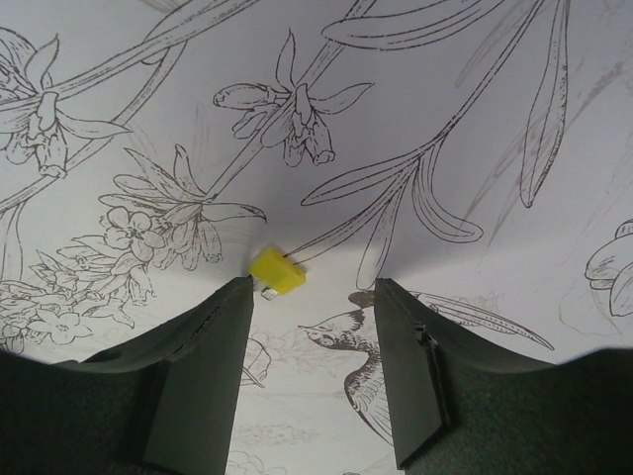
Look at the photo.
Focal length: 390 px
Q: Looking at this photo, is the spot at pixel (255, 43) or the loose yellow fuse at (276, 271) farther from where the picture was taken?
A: The loose yellow fuse at (276, 271)
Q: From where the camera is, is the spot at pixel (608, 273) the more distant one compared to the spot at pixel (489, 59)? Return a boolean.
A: True
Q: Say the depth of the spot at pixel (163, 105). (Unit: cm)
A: ~11.4cm
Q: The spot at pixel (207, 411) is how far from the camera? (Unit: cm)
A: ~8.7cm
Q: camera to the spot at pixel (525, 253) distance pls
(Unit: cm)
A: ~15.5cm
